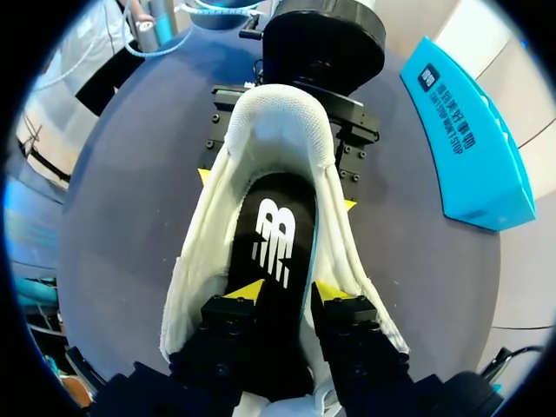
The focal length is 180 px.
From the camera's viewpoint, the closer of the shoe at pixel (x=278, y=129) and the black insole at pixel (x=274, y=226) is the shoe.
Measured in 3D, the distance from the shoe at pixel (x=278, y=129) to the black insole at pixel (x=274, y=226) is 2.3 inches.
From pixel (x=400, y=291) to pixel (x=375, y=212) it is 3.8 inches.
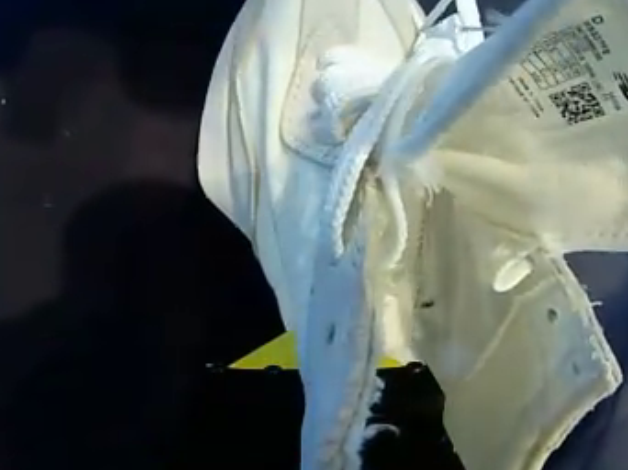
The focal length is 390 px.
From the camera's viewpoint, the closer of pixel (x=291, y=153) and pixel (x=87, y=155) is pixel (x=291, y=153).
Measured in 3D, the distance from pixel (x=41, y=44) to pixel (x=232, y=230) is 5.5 inches.
From pixel (x=448, y=292) to pixel (x=87, y=155) it is 6.1 inches.
